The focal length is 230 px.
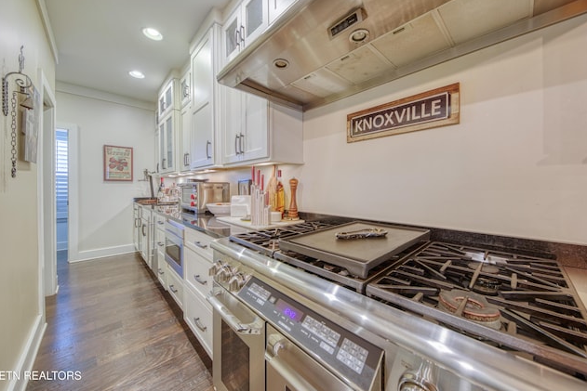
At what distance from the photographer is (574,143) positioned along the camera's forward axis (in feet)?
2.43

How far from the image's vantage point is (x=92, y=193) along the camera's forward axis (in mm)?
3633

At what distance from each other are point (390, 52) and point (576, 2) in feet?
1.79

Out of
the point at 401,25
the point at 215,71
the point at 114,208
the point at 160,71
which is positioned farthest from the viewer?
the point at 114,208

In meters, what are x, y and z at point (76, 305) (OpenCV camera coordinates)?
(-2.06, 1.05, 2.21)

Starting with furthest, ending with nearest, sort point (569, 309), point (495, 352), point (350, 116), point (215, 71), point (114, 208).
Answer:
point (114, 208) → point (215, 71) → point (350, 116) → point (569, 309) → point (495, 352)

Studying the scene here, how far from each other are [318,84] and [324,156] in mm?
427

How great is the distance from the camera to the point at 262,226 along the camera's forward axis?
1.43 metres

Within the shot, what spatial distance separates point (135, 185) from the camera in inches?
158

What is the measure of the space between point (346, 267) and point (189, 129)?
2.53 metres

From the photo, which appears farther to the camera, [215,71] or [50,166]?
[50,166]

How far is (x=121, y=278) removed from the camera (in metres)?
2.85

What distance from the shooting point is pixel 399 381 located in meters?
0.44

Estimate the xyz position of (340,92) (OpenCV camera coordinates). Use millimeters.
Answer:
(284, -616, 1376)

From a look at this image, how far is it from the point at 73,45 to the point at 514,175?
3856 millimetres

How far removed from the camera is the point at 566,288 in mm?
541

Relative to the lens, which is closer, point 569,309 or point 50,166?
point 569,309

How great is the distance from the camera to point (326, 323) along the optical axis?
59 centimetres

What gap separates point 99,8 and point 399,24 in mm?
2480

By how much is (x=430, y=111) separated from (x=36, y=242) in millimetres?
2826

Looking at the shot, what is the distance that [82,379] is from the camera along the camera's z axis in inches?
54.3

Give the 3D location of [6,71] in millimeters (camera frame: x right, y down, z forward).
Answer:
(-1480, -643, 1201)
